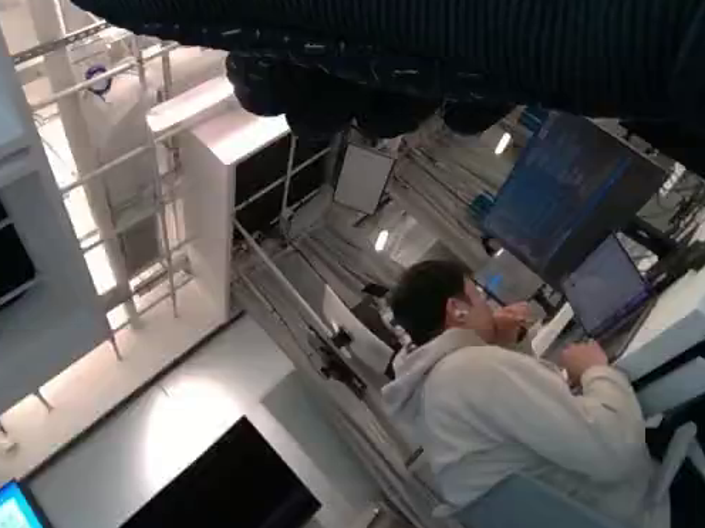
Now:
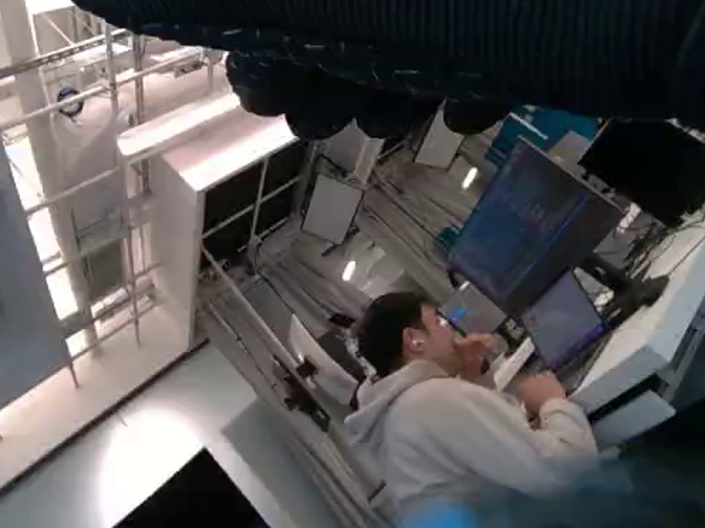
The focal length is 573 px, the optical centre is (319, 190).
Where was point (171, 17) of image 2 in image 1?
on the gripper
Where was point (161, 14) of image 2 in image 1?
on the gripper
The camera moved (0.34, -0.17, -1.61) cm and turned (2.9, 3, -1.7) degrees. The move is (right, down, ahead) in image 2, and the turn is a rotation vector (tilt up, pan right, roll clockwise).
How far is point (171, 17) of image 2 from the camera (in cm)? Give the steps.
In image 1: it moves with the camera, so can't triangulate
Depth ≈ 8.3 cm
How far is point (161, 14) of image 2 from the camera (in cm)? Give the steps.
In image 1: it moves with the camera, so can't triangulate
Depth ≈ 8.4 cm
